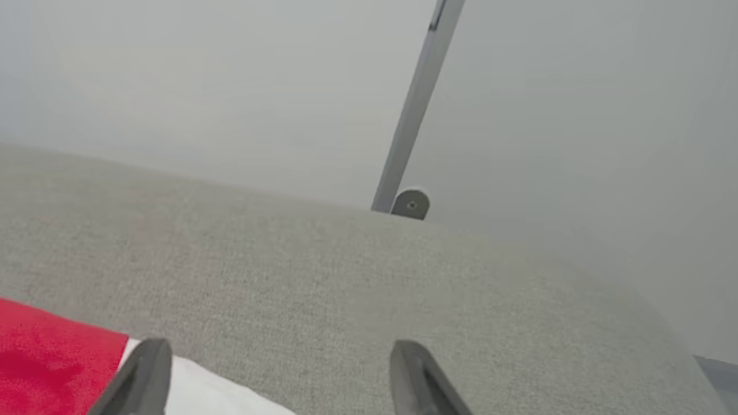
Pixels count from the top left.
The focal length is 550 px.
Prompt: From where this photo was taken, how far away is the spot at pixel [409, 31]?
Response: Somewhere near 0.568 m.

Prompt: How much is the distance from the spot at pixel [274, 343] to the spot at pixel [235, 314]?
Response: My estimate is 0.029 m.

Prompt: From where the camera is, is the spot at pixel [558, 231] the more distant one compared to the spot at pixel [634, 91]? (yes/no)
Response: Yes

